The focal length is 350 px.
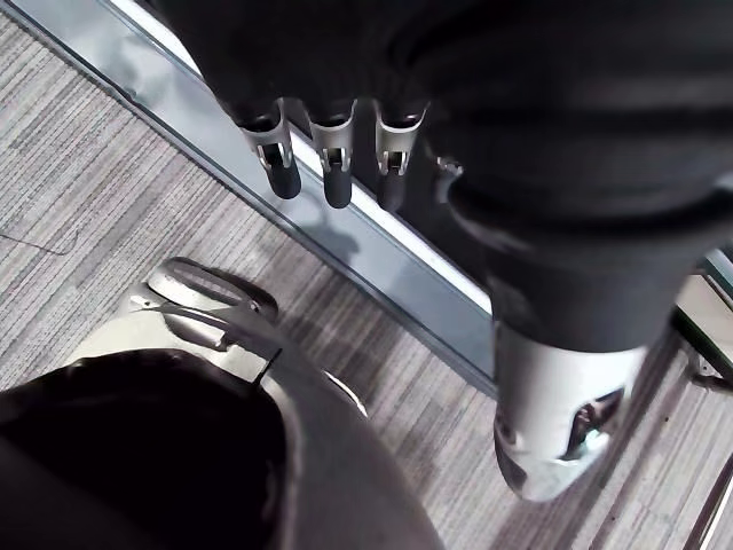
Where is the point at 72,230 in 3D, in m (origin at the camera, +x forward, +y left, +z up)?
(0.523, 0.457, 0.081)

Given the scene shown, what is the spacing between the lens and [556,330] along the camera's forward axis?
0.071 m

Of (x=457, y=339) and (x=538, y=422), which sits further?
(x=457, y=339)

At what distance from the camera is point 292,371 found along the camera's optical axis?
0.610 feet

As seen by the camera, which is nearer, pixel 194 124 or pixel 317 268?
pixel 194 124

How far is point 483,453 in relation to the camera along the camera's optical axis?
666 millimetres

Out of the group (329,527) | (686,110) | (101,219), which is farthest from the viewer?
(101,219)

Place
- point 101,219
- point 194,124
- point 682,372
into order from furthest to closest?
1. point 682,372
2. point 101,219
3. point 194,124

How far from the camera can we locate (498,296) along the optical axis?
7.6 centimetres

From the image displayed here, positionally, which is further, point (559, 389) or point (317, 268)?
point (317, 268)

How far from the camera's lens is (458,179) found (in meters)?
0.072

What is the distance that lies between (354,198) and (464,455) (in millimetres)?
512

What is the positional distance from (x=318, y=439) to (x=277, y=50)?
125mm

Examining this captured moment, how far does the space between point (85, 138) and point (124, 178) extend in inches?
3.09

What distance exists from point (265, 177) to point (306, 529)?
0.439 m

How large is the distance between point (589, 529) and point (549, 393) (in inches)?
34.51

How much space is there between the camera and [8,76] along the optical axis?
0.504m

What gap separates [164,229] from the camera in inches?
21.75

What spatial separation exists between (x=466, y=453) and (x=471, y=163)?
0.701 meters

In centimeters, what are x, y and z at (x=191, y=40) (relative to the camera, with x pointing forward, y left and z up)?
(8.0, 4.2, 5.6)

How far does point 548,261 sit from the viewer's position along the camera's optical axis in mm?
62

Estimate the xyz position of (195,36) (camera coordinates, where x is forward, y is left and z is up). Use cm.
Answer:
(7.8, 4.1, 5.5)

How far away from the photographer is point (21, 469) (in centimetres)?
9.9
